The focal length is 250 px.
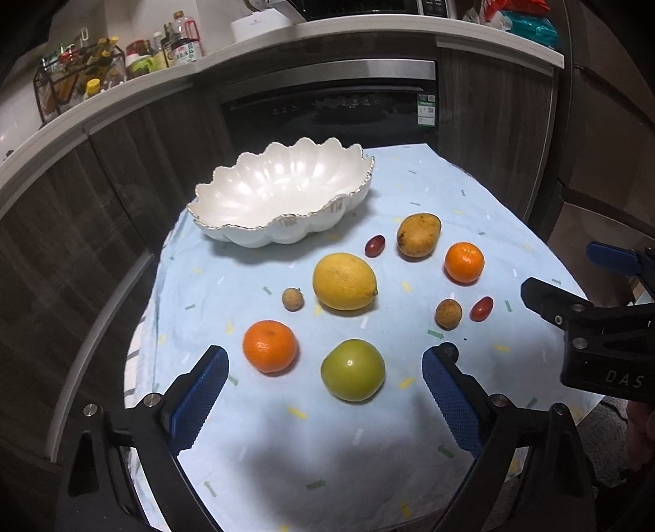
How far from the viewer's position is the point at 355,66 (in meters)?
0.424

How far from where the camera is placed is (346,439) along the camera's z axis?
162 millimetres

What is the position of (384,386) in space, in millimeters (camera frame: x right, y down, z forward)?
(49, 88, 187)

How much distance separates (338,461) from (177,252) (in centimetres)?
36.0

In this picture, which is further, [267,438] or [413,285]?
[413,285]

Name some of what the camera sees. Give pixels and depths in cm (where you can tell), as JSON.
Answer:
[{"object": "light blue cloth", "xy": [287, 471], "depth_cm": 14.9}, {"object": "black built-in appliance", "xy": [328, 111], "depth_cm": 53.5}, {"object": "white counter", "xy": [123, 94]}, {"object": "green fruit", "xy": [353, 370], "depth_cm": 16.1}, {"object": "lemon", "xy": [344, 281], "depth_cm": 21.6}, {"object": "empty white scalloped bowl", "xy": [287, 231], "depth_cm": 27.2}]

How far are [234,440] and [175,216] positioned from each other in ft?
1.911

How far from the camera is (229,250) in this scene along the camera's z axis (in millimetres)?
339

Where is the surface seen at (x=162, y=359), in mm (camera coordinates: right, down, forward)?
(-181, 91, 229)

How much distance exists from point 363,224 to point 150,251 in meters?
0.499

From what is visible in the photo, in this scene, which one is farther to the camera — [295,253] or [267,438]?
[295,253]

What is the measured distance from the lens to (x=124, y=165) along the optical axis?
374mm

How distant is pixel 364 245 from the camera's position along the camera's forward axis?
0.306 m

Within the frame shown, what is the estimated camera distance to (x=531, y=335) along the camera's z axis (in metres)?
0.182

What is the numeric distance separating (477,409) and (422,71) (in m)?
0.630

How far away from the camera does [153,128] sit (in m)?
0.418

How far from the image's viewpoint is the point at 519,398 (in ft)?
0.485

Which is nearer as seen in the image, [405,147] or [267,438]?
[267,438]
